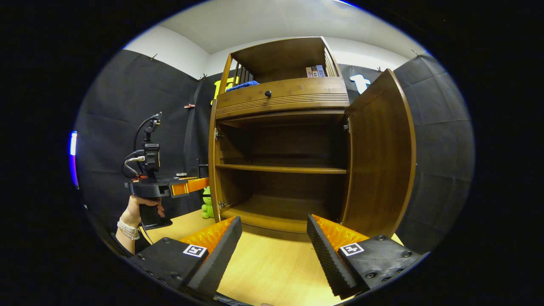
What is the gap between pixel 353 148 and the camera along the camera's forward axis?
1.129 feet

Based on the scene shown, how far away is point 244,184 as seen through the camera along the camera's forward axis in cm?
83.7

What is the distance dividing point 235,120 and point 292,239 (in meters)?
0.677

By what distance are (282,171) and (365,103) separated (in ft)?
1.191

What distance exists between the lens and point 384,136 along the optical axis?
17.7cm

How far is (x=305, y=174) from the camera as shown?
2.699ft

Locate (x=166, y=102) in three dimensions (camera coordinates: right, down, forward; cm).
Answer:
(-89.2, -50.7, 79.2)

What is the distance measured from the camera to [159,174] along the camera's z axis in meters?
0.761

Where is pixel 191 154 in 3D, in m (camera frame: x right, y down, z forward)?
(-0.710, -0.021, 1.034)

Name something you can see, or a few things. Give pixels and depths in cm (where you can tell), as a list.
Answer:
- wooden shoe cabinet (281,97): 46.2 cm
- bare shelf (281,168): 49.1 cm
- blue cloth (242,85): 56.8 cm
- light wooden floor (272,272)

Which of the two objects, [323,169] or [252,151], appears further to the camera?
[252,151]

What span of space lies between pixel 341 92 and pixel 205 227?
0.976 metres

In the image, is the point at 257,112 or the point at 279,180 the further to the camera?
the point at 279,180

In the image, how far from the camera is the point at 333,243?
77mm

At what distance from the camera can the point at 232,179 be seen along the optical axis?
0.720m

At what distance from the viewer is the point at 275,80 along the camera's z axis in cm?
86.5

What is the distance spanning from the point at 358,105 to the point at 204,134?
1.122m

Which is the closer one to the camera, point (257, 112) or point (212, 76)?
point (257, 112)
